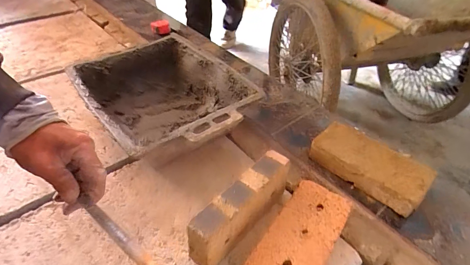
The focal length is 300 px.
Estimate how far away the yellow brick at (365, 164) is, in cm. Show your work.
Edge pixels: (320, 133), (424, 198)
Real size ≈ 27.1 cm
Size in the image = √((424 - 320)² + (198 - 133)²) = 123 px
Depth = focal length · real size / size in the image = 300 · 27.1 / 123 = 66.1 cm
